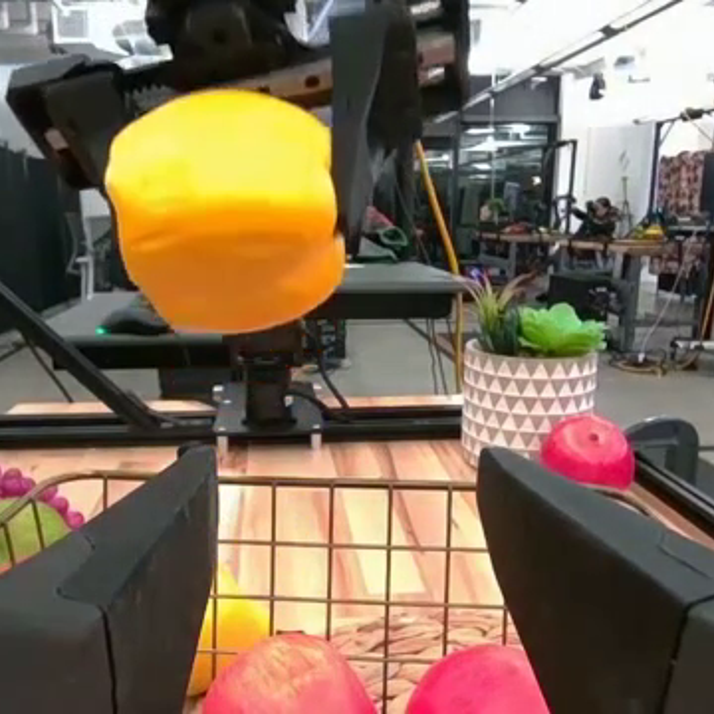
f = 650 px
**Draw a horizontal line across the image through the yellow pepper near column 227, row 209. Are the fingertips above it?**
no

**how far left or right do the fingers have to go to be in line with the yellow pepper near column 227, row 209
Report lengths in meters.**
left: 0.032 metres

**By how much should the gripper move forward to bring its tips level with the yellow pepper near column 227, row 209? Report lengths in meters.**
0.092 metres

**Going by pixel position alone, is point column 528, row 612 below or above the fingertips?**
below

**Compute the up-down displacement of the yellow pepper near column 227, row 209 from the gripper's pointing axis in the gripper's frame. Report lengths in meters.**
up: 0.031 metres

